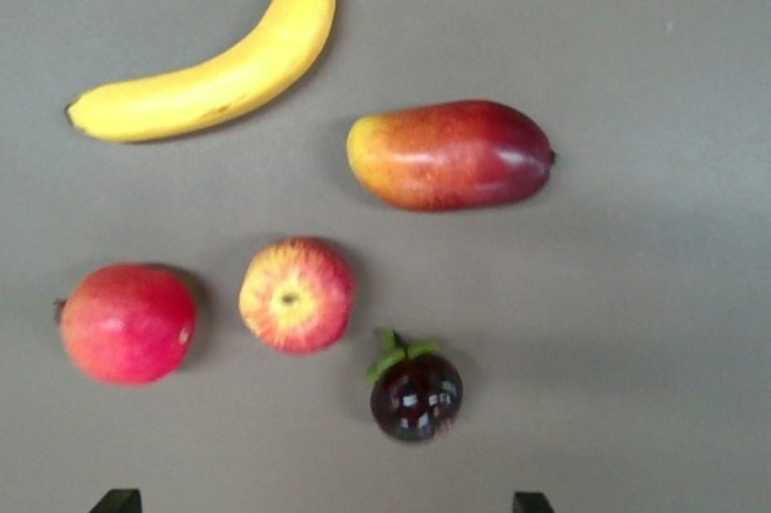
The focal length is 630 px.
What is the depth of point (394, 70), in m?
0.401
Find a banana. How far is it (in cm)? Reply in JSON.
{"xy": [216, 91], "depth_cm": 37.0}
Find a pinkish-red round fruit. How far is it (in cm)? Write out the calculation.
Location: (128, 317)
Opposite edges: (59, 324), (195, 324)
Size in pixels = 195 - 59 = 136 px
Real size ≈ 7.9 cm
Distance = focal length * real size / size in pixels = 630 * 7.9 / 136 = 36.6 cm
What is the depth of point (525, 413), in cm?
44.2
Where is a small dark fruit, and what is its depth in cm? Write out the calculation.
Location: (417, 387)
Opposite edges: (401, 440), (427, 340)
Size in pixels = sqrt((427 - 401)^2 + (440 - 340)^2) = 103 px
Real size ≈ 6.6 cm
Distance = focal length * real size / size in pixels = 630 * 6.6 / 103 = 40.4 cm
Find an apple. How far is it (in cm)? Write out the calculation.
Location: (298, 282)
Opposite edges: (283, 352), (311, 237)
Size in pixels = sqrt((311 - 283)^2 + (352 - 237)^2) = 118 px
Real size ≈ 7.1 cm
Distance = focal length * real size / size in pixels = 630 * 7.1 / 118 = 37.9 cm
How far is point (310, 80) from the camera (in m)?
0.404
